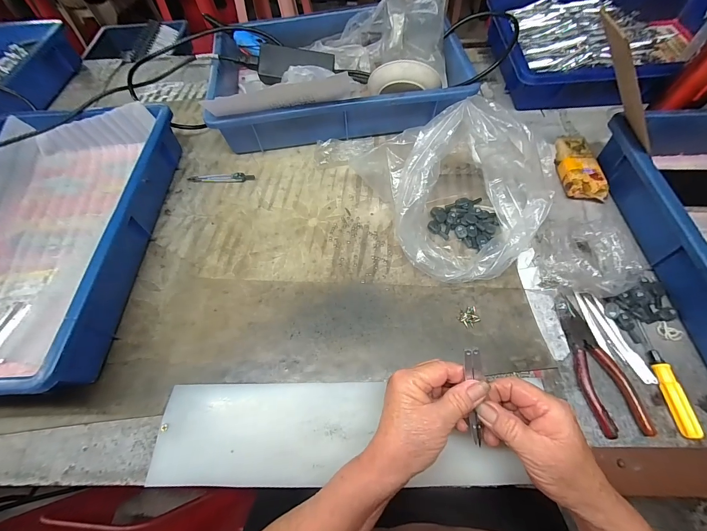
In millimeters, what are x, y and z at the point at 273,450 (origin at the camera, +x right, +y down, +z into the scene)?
(-80, 186, 303)

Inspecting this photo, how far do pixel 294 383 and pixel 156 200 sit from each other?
1.136 ft

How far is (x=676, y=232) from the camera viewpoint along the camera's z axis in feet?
1.109

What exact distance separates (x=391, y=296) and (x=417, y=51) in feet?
1.373

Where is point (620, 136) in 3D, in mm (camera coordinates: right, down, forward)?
(365, -176, 411)

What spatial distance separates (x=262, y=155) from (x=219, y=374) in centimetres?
36.2

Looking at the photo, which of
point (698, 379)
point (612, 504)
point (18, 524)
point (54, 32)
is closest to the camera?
point (612, 504)

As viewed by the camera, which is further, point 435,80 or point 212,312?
point 435,80

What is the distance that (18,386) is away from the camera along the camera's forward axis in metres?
0.270

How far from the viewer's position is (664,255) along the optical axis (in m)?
0.362

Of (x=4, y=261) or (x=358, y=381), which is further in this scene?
(x=4, y=261)

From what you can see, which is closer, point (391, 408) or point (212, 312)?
point (391, 408)

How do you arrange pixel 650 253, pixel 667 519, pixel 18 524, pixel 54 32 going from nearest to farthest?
pixel 650 253 < pixel 18 524 < pixel 54 32 < pixel 667 519

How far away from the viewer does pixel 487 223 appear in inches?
16.66

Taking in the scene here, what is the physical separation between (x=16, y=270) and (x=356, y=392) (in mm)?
487

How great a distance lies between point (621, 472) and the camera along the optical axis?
11.01 inches

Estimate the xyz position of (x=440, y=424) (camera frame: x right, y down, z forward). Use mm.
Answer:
(67, 123, 233)

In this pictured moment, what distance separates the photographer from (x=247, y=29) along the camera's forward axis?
1.799 feet

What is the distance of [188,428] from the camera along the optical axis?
31.1cm

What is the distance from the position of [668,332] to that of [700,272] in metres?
0.074

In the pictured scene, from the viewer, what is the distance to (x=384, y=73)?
45.6cm

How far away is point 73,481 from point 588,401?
1.741ft

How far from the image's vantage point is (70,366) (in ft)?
0.988
